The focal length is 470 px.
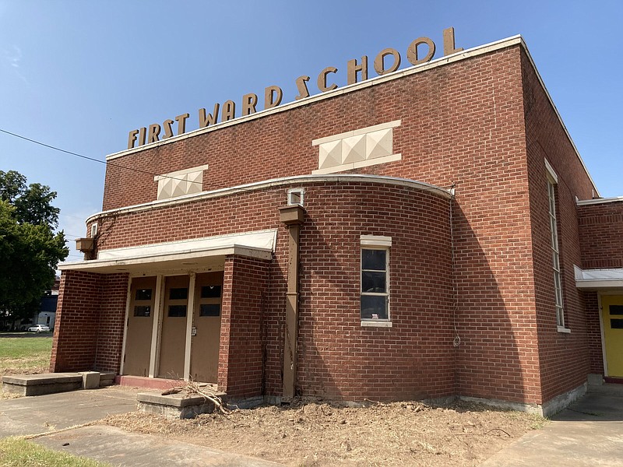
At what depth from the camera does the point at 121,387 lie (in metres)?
10.9

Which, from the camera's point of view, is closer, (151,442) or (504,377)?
(151,442)

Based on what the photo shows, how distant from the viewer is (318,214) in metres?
9.38

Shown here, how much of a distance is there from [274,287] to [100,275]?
5.59m

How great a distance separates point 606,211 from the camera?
45.3 ft

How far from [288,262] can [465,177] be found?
14.5 feet

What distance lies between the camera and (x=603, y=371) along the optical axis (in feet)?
44.0

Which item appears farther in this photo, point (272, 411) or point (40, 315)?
point (40, 315)

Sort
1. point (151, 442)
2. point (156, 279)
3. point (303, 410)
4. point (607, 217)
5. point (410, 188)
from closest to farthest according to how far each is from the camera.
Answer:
point (151, 442), point (303, 410), point (410, 188), point (156, 279), point (607, 217)

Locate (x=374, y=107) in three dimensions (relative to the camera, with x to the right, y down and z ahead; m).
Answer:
(1.63, -3.27, 12.20)

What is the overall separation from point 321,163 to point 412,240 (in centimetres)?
434

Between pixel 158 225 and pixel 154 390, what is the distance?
3909 millimetres

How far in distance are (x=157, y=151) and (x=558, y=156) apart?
509 inches

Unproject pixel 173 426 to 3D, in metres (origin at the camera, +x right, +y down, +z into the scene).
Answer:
(-2.06, 2.87, 6.98)

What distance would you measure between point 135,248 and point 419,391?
25.0ft

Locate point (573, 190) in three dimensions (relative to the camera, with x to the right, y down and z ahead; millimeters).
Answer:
(8122, -1340, 14523)

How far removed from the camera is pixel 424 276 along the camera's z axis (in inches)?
372

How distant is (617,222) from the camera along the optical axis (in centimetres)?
1348

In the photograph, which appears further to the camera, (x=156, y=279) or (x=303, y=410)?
(x=156, y=279)

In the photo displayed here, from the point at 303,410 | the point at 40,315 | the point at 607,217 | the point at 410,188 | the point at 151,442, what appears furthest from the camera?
the point at 40,315

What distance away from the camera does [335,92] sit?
12.9 m

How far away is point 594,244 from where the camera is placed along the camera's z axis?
45.6 feet

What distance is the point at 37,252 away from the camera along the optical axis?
42.9m
